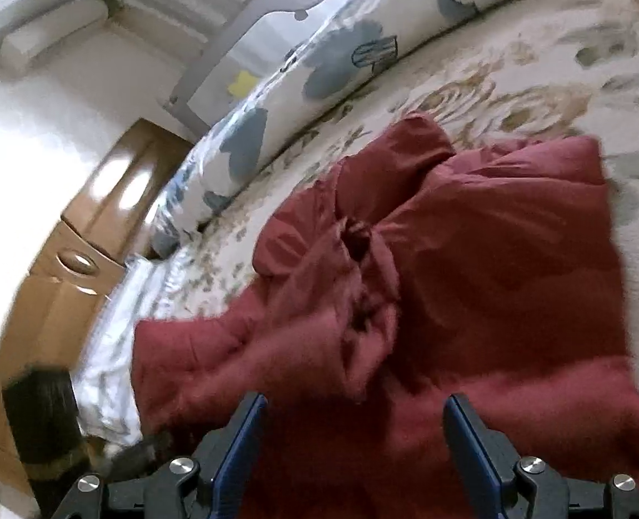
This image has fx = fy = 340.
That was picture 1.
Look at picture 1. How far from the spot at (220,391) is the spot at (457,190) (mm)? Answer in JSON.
{"estimate_mm": 159}
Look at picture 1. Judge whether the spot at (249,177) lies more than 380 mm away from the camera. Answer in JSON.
{"estimate": true}
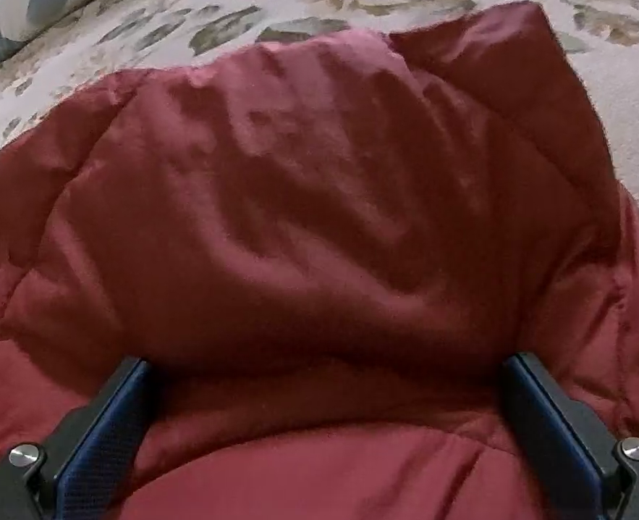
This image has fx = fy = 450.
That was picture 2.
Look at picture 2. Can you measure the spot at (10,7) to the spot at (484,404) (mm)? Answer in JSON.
{"estimate_mm": 991}
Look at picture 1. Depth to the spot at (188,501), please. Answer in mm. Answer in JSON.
{"estimate_mm": 59}
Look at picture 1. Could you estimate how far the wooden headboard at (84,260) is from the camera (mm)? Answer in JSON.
{"estimate_mm": 1064}
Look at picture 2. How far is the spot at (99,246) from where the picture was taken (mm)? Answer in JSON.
{"estimate_mm": 118}
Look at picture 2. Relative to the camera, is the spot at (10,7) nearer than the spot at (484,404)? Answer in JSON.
{"estimate": false}
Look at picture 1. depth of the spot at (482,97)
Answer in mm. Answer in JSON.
{"estimate_mm": 315}
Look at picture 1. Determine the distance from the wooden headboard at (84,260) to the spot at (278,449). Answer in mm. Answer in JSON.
{"estimate_mm": 1243}
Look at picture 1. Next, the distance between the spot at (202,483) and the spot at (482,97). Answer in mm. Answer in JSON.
{"estimate_mm": 399}
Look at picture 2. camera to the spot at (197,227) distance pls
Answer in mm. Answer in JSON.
{"estimate_mm": 110}
